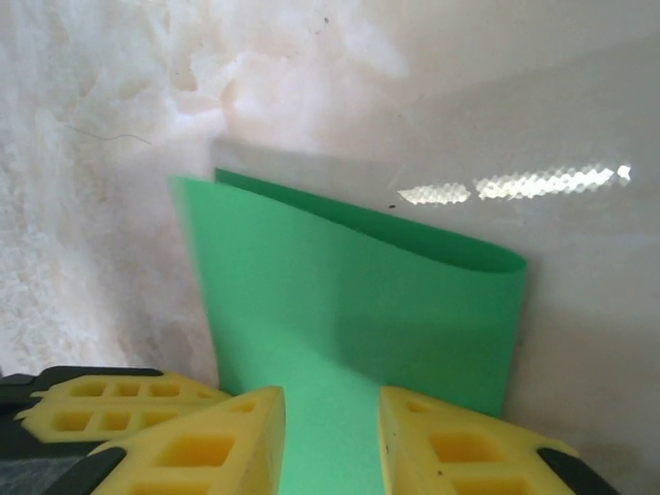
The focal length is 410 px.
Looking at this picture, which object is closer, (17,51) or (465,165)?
(465,165)

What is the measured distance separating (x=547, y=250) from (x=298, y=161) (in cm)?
5.9

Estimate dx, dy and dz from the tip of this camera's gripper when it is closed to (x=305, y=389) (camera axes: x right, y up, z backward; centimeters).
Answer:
(-0.7, -0.2, -1.8)

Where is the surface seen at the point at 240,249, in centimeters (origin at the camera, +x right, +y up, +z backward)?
(-2.5, 0.1, -11.5)

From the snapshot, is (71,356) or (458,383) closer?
(458,383)

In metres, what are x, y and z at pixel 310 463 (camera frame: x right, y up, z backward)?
(-0.006, -0.062, -0.117)

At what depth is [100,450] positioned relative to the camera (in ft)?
0.208

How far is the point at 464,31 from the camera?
6.9 cm

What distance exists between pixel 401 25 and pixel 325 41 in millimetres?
19

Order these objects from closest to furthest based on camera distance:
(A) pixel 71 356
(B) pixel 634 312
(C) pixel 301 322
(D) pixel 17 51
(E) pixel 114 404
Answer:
(B) pixel 634 312, (C) pixel 301 322, (E) pixel 114 404, (D) pixel 17 51, (A) pixel 71 356

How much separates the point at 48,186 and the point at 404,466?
0.233 metres

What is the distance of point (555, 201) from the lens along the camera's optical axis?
0.066 metres

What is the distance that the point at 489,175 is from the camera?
0.072m

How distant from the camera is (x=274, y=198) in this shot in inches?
4.19

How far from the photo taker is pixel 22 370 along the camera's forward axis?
382mm

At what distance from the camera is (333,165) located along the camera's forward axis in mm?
93

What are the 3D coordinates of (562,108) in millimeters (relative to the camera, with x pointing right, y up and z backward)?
(36, 22, -63)

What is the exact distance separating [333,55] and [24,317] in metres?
0.358

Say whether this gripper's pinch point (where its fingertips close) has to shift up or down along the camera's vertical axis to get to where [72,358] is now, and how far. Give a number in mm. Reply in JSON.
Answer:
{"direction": "down", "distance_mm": 34}

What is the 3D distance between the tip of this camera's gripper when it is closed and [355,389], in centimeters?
0.8

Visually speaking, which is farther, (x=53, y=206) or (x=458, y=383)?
(x=53, y=206)

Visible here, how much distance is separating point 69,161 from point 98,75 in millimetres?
56

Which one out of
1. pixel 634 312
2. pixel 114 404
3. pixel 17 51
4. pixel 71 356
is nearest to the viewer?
pixel 634 312

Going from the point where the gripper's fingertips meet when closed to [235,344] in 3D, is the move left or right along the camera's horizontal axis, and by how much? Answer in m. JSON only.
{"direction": "left", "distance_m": 0.031}

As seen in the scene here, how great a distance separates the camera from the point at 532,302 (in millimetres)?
72

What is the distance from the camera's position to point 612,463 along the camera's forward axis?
6.9 centimetres
